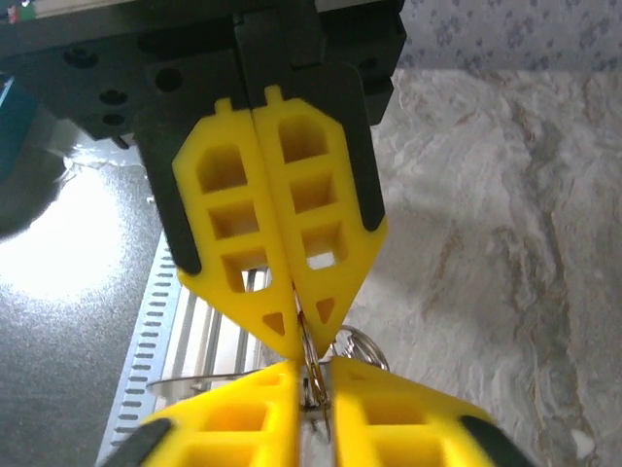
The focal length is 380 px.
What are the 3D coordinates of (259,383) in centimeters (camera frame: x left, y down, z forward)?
(1.1, 3.1, 7.8)

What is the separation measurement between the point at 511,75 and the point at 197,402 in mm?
684

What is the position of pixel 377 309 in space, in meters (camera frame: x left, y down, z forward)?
(-0.068, 0.079, 0.394)

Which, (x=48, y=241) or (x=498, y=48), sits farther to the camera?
(x=498, y=48)

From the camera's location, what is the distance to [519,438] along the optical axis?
329mm

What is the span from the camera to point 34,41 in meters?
0.080

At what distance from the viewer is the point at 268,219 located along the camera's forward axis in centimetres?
8.7

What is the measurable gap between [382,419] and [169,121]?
0.077 m

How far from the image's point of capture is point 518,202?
463mm

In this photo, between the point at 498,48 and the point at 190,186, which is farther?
the point at 498,48

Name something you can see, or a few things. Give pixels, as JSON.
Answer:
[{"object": "keyring", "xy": [311, 363]}, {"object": "silvery ring", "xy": [359, 342]}]

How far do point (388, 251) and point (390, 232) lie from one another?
0.086 ft

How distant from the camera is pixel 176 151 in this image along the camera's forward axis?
0.277 feet

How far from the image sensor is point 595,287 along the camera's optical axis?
40.2 centimetres

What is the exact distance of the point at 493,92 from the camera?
573 millimetres

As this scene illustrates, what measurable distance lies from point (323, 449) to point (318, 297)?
11.47 inches

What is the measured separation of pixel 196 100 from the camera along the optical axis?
0.282 ft

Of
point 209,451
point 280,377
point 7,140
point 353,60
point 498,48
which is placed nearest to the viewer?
point 209,451
